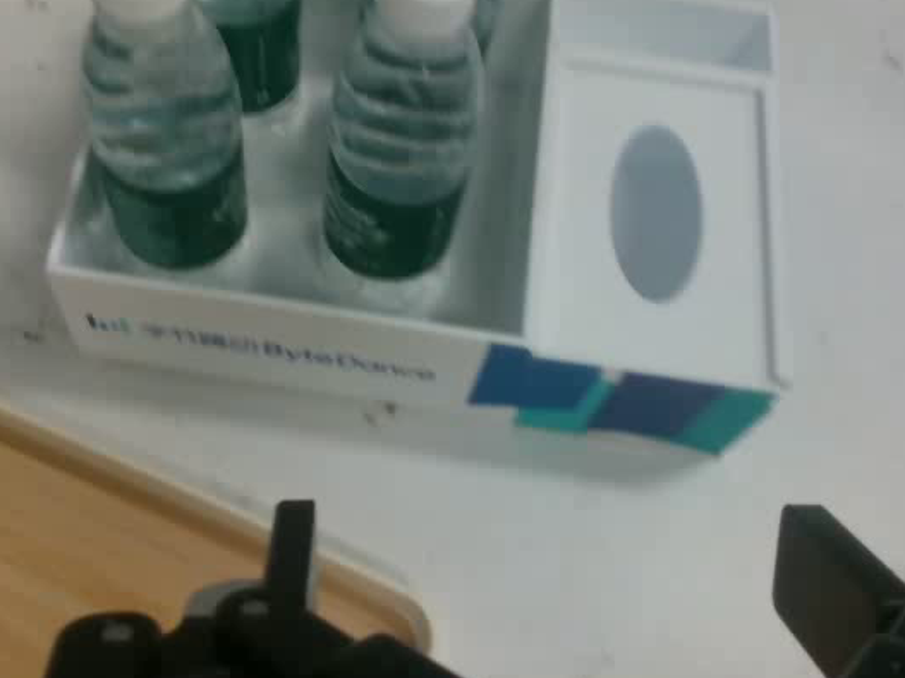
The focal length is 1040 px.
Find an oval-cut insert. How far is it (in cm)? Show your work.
Pixel: (660, 210)
Edges: (612, 213), (701, 213)
Apparent size = 701 − 612 = 89 px
Actual size ≈ 3.8 cm
Depth = focal length × actual size ÷ apparent size = 1040 × 3.8 ÷ 89 = 44.4 cm
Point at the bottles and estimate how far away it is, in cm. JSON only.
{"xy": [170, 158], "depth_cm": 38.6}
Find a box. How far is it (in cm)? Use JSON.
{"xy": [335, 364], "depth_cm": 44.5}
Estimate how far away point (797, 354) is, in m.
0.496
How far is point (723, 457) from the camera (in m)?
0.472
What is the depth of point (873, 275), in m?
0.516
